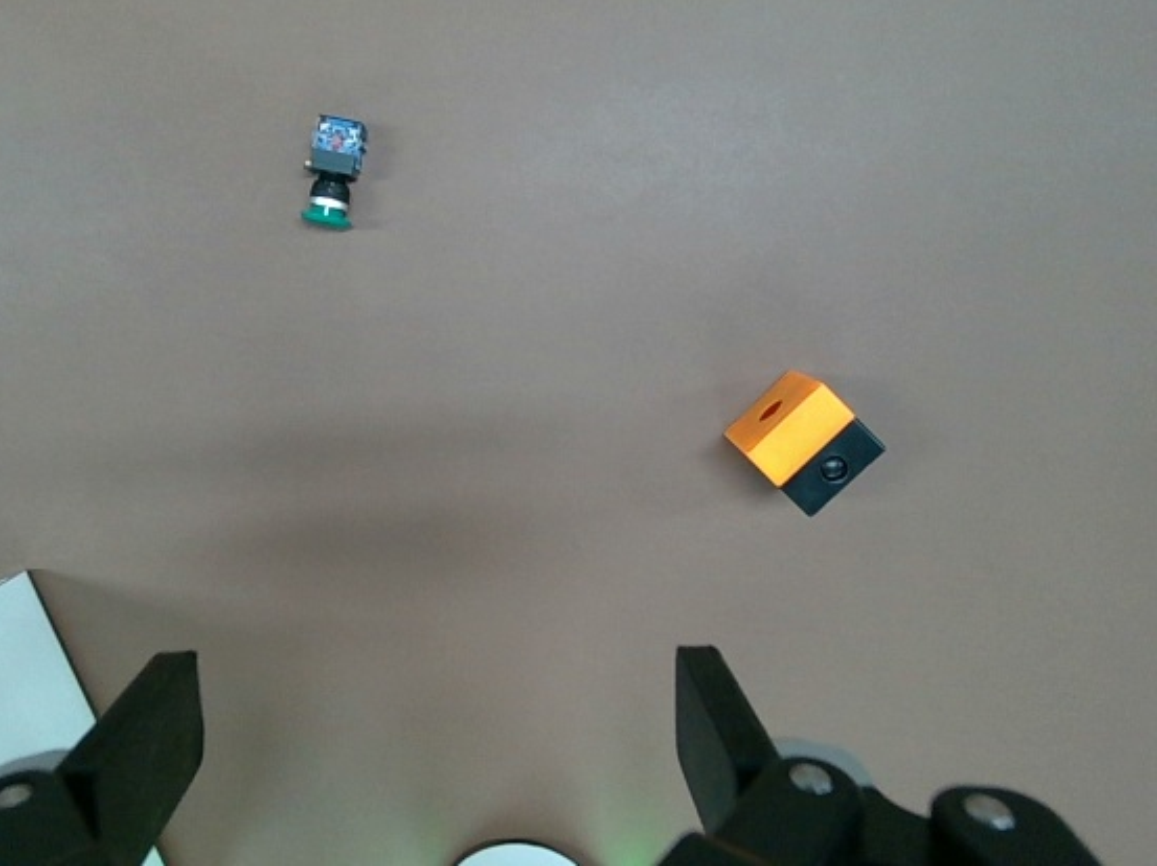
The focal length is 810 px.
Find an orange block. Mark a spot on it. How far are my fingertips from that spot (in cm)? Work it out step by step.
Where the fingertips would meet: at (439, 662), depth ~ 16.4 cm
Orange block: at (796, 415), depth ~ 55.2 cm
Forward = object depth - fingertip depth = 55.2 - 16.4 = 38.8 cm
Right of the fingertips ~ 21.8 cm
Down from the fingertips ~ -2.7 cm
Straight-line distance = sqrt(forward**2 + right**2 + down**2) = sqrt(38.8**2 + 21.8**2 + (-2.7)**2) = 44.6 cm
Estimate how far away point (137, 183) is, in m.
0.63
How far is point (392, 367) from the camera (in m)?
0.64
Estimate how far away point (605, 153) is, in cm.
61.0
